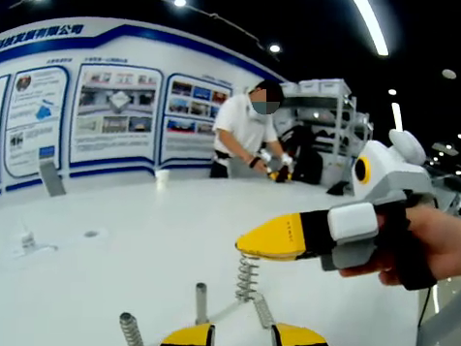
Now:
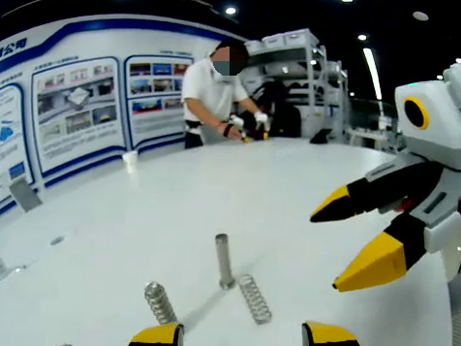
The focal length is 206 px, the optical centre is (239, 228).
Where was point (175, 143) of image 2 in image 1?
[201, 168]
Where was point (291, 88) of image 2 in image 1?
[318, 136]
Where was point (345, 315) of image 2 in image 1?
[328, 333]
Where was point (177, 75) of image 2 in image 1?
[215, 102]
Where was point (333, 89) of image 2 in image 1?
[358, 141]
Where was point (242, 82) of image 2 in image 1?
[274, 123]
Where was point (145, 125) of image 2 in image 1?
[176, 144]
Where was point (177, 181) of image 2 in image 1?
[205, 208]
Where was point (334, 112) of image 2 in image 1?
hidden
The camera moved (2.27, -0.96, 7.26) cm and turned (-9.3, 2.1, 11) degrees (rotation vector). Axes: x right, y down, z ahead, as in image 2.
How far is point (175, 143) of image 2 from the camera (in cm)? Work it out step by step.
Match in image 1: (201, 168)
Lens distortion: too large to triangulate
Depth by eye: about 233.6 cm
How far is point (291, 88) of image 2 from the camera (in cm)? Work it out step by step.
Match in image 1: (318, 136)
Lens distortion: too large to triangulate
Depth by eye: about 181.7 cm
